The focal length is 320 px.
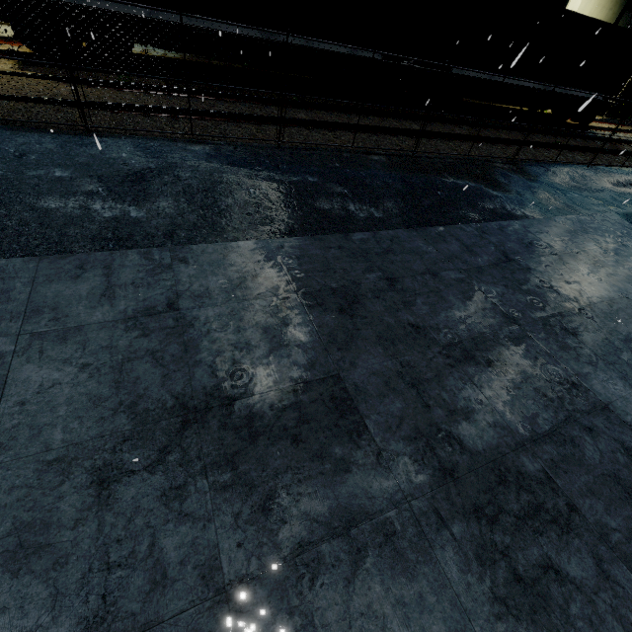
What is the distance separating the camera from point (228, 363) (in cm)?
308

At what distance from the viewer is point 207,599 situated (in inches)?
74.5

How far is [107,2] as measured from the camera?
29.3 ft

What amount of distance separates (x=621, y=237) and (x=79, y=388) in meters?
10.3

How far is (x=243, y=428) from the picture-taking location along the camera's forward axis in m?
2.66

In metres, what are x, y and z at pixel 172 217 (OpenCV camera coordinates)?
(-2.47, -1.69, 5.42)

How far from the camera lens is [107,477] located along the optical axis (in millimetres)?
2246

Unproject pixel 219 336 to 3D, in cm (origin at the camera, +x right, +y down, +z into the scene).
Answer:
(-101, 21, 330)

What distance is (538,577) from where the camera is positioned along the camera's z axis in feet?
7.39

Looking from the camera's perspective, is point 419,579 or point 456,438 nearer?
point 419,579

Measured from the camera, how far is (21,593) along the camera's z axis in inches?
70.2

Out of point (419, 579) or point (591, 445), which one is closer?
point (419, 579)

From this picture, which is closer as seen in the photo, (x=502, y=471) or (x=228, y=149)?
(x=502, y=471)

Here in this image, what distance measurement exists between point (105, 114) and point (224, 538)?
352 inches

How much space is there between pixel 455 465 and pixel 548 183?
39.3 feet

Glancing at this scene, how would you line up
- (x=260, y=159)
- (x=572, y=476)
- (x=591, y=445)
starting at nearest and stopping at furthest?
(x=572, y=476) → (x=591, y=445) → (x=260, y=159)

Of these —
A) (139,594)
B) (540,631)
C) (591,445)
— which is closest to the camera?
(139,594)

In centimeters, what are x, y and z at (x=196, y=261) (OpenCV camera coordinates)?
(-156, -71, 410)

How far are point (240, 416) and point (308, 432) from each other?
60 centimetres

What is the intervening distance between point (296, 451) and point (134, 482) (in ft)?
3.89

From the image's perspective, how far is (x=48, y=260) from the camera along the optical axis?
3672mm

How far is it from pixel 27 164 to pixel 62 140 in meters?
1.16

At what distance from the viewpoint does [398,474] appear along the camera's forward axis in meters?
2.60
